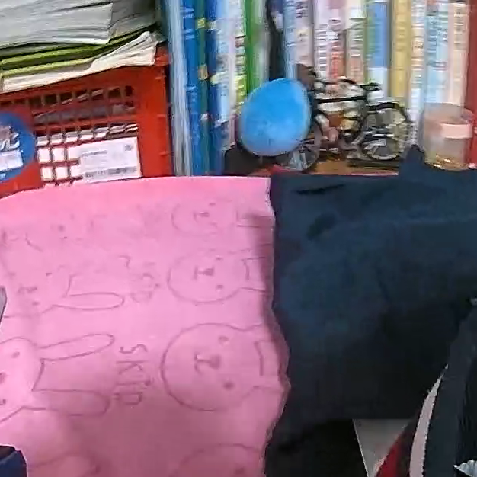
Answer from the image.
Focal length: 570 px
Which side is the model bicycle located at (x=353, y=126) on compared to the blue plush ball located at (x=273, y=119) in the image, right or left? Right.
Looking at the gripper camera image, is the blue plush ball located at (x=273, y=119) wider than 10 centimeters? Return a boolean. False
